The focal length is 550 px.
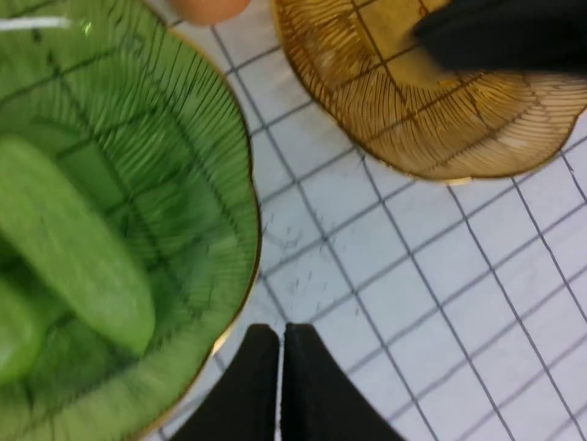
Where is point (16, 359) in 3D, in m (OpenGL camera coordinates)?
(-0.130, -0.065, -0.255)

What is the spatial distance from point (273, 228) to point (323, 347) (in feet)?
0.797

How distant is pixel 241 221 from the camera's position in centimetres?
31.3

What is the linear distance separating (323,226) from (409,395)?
123 millimetres

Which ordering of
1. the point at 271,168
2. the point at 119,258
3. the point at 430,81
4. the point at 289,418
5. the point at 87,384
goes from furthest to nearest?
1. the point at 430,81
2. the point at 271,168
3. the point at 87,384
4. the point at 119,258
5. the point at 289,418

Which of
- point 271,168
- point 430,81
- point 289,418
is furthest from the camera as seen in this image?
point 430,81

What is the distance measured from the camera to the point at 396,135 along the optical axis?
376 millimetres

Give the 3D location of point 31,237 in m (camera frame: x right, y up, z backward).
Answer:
(-0.124, -0.008, -0.258)

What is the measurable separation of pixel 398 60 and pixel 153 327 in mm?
243

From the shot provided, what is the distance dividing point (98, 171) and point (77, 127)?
27mm

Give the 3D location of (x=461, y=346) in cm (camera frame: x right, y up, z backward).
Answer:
(11.4, -8.5, -37.8)

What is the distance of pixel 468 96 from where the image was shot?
1.317 feet

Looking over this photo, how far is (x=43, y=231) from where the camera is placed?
259mm

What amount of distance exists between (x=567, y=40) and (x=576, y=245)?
0.295 meters

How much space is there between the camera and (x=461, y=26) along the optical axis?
0.573 feet

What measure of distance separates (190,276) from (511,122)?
0.828 feet

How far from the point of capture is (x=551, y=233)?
1.348 feet

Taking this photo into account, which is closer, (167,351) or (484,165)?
(167,351)

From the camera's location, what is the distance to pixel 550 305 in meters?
0.404

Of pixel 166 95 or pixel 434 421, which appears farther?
pixel 434 421

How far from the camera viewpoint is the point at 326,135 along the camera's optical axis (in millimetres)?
364

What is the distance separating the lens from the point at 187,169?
326 millimetres

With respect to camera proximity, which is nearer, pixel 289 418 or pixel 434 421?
pixel 289 418
